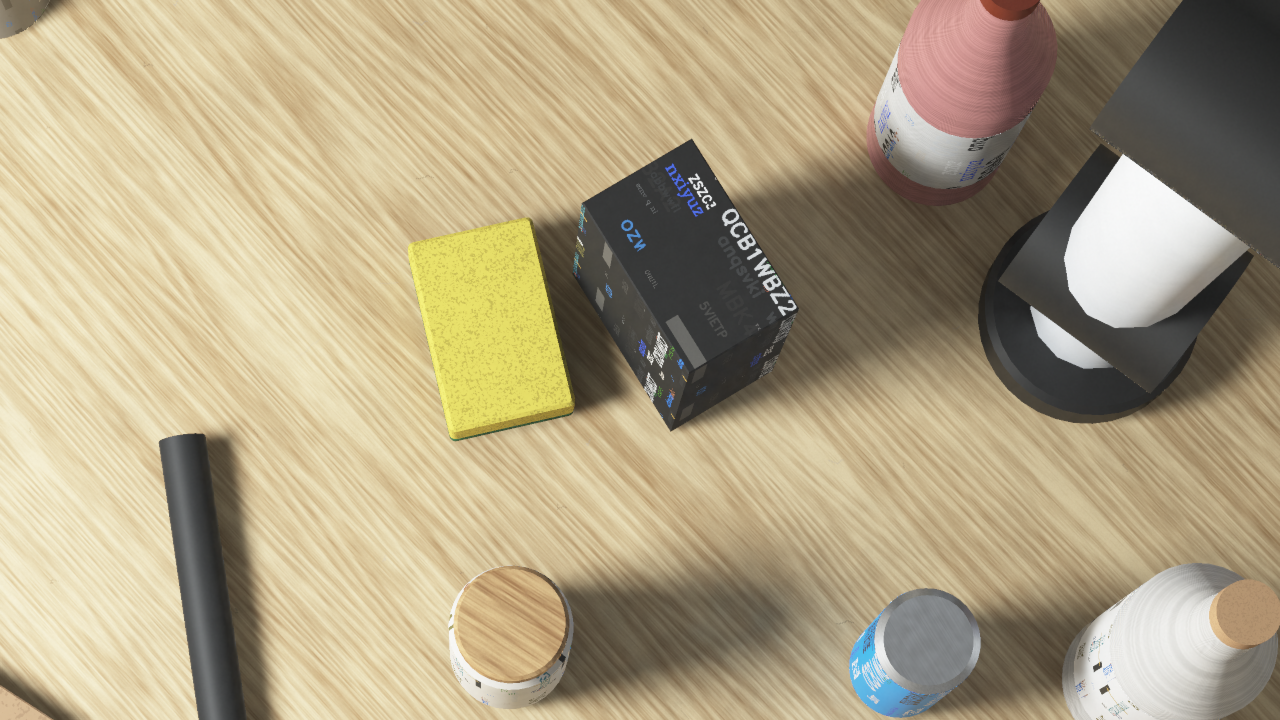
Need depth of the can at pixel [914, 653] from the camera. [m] 1.84
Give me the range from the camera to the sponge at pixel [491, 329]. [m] 1.96
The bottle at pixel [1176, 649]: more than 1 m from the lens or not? Yes
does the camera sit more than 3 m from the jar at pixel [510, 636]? No
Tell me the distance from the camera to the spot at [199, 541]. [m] 1.94
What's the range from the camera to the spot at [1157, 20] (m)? 2.04
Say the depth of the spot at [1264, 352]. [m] 2.01
